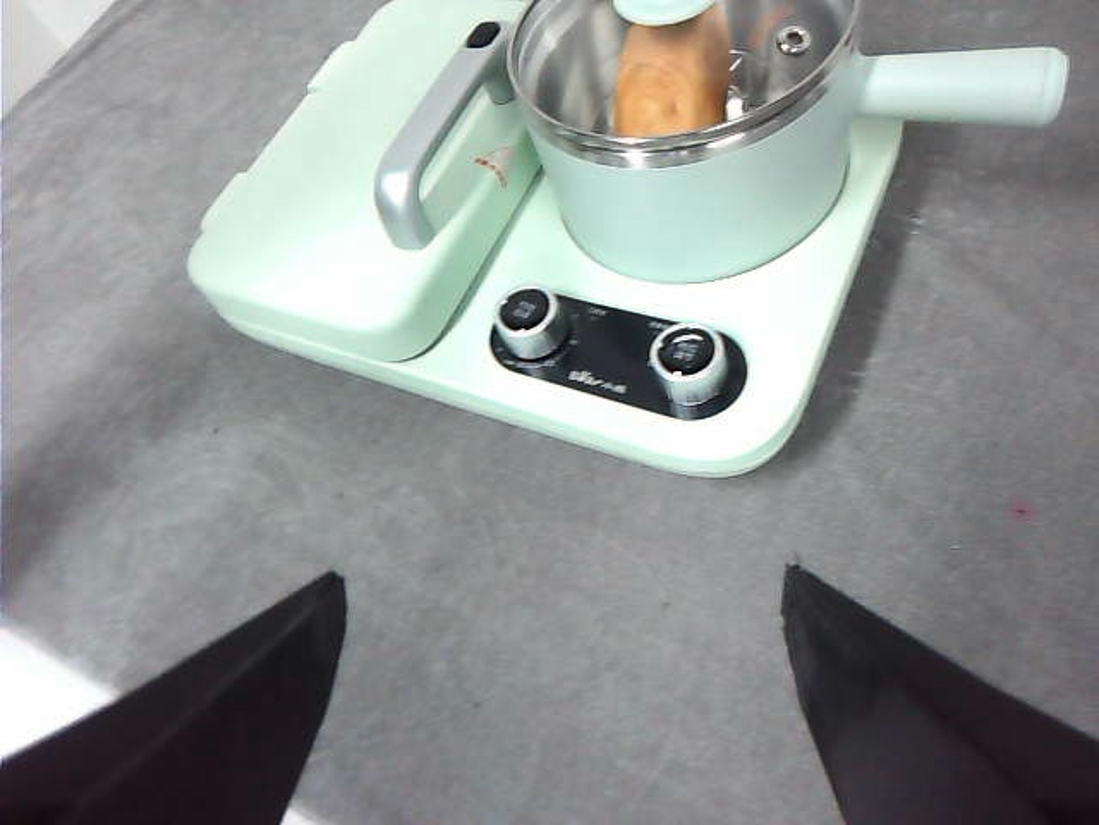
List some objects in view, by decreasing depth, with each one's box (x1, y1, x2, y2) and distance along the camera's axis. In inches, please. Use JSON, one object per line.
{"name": "mint green electric cooker", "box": [189, 0, 1066, 476], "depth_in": 16.1}
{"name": "mint green cooking pot", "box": [507, 0, 1068, 282], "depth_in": 13.4}

